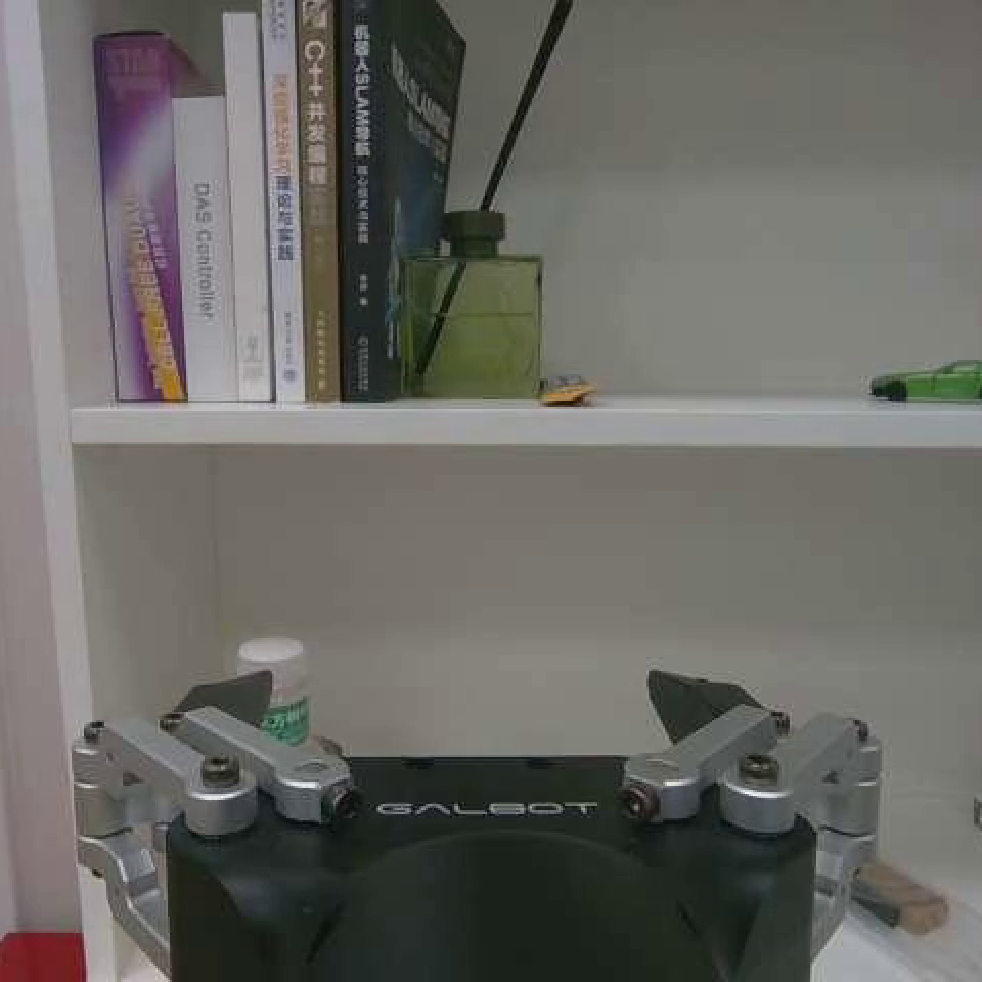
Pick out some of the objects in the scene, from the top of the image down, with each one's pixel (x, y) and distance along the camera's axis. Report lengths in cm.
1. black book: [402, 62], 47.2 cm
2. purple box: [140, 76], 44.2 cm
3. brown book: [318, 82], 43.2 cm
4. white book: [244, 101], 43.7 cm
5. white book: [199, 123], 44.5 cm
6. white book: [283, 219], 44.6 cm
7. green glass diffuser bottle: [473, 314], 51.0 cm
8. white plastic bottle: [287, 719], 46.7 cm

